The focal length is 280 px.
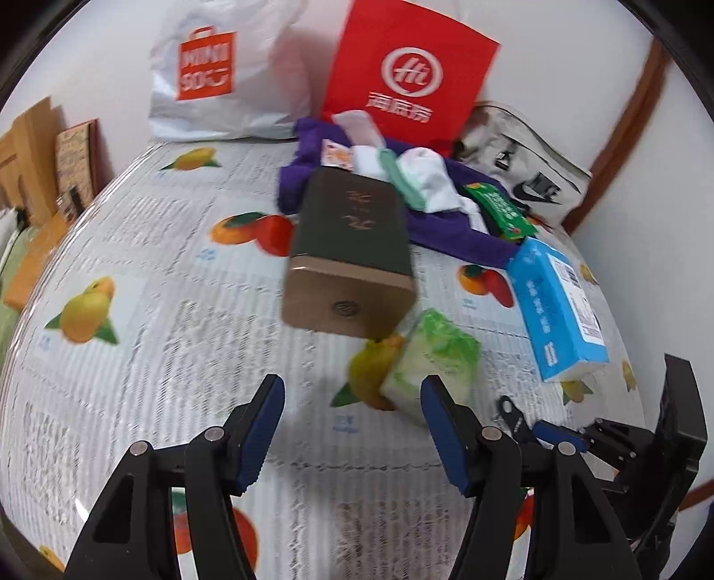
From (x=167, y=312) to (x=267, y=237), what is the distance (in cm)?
10.9

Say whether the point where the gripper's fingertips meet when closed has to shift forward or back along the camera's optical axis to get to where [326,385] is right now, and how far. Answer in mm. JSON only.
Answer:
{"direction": "forward", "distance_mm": 43}

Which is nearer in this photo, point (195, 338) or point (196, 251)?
point (195, 338)

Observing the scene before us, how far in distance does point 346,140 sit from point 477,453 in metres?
0.407

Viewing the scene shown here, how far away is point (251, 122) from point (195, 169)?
10.2cm

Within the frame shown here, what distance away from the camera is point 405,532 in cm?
12.9

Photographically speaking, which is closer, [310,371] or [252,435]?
[252,435]

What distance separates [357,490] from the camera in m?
0.140

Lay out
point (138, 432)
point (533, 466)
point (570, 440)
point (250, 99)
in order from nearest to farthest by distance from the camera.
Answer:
1. point (533, 466)
2. point (138, 432)
3. point (570, 440)
4. point (250, 99)

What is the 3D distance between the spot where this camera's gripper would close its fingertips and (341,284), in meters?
0.055

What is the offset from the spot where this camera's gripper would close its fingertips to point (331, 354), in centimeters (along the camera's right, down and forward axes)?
(-1.4, -0.4, 5.7)

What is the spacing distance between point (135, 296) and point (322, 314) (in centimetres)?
15.0

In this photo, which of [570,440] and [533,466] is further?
[570,440]

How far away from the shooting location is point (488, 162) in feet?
1.304

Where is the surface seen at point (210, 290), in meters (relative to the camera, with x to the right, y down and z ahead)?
(-0.108, -0.015, 0.187)

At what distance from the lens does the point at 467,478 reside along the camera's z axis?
2.42 inches

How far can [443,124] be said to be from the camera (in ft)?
1.144

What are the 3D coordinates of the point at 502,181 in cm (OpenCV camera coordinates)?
(27.6, -23.8, 41.2)

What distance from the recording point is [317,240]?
0.514 ft

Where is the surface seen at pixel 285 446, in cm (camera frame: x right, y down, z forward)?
(-4.0, 8.1, 14.4)

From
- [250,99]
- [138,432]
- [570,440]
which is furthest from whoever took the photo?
[250,99]

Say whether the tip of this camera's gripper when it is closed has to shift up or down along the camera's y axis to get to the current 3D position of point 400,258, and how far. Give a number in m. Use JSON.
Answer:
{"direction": "up", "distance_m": 0.067}

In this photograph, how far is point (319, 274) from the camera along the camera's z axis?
14.8cm

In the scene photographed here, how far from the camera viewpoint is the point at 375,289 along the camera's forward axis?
0.157m

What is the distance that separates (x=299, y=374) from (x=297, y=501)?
8.2 cm

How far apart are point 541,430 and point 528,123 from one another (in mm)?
494

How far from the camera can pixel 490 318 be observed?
25.4 cm
